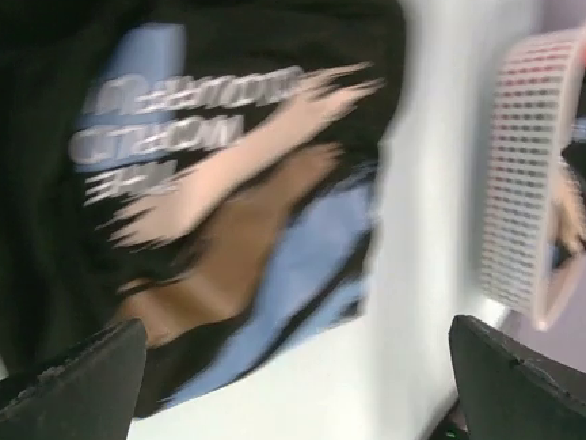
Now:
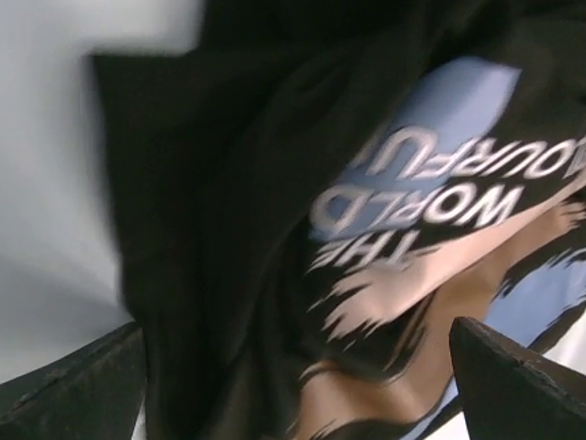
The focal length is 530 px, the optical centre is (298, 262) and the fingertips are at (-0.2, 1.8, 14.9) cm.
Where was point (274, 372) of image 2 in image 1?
[88, 284]
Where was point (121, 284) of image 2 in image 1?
out of view
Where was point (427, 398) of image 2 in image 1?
[235, 295]
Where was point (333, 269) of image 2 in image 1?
[112, 199]
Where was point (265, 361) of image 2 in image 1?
[77, 278]
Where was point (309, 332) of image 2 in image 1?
[106, 247]
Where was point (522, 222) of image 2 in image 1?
[265, 149]
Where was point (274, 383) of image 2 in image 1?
[92, 294]
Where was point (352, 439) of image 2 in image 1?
[190, 344]
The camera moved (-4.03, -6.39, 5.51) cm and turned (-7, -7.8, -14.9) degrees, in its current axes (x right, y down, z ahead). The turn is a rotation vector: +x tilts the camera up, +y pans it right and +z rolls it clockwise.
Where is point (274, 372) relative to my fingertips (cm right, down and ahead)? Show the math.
Match in image 1: (88, 284)
Lens distortion: small
Corrected for the turn = (88, 284) rotated by (7, 7.8, 14.9) degrees = (175, 176)
Shift in y = 176 - 372 = -196 px
Pixels from centre = 176 - 262 = -86 px
Depth = (focal length × move down - pixels from centre × move ahead) / shift = (530 × (-6.39) - (-86) × 5.51) / (-196) = (-3386.7 - (-473.86)) / (-196) = -2912.84 / (-196) = 14.9 cm
Right of the camera = (x - centre x) × depth / focal length = (274 - 298) × 14.9 / 530 = -0.7 cm
Down from the camera = (y - centre y) × depth / focal length = (372 - 262) × 14.9 / 530 = 3.1 cm
From the fingertips = (right, down, depth) - fingertips = (-0.7, 3.1, 14.9) - (-0.2, 1.8, 14.9) = (-0.5, 1.3, 0.0) cm
Between the fingers? yes
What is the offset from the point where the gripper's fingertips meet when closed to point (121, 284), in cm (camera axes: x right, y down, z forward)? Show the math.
Match in image 1: out of view, so can't triangulate
Depth by eye ≈ 14.0 cm
Right of the camera = (x - centre x) × depth / focal length = (121 - 298) × 14.0 / 530 = -4.7 cm
Down from the camera = (y - centre y) × depth / focal length = (284 - 262) × 14.0 / 530 = 0.6 cm
From the fingertips = (right, down, depth) - fingertips = (-4.7, 0.6, 14.0) - (-0.2, 1.8, 14.9) = (-4.5, -1.2, -0.9) cm
Between the fingers? maybe
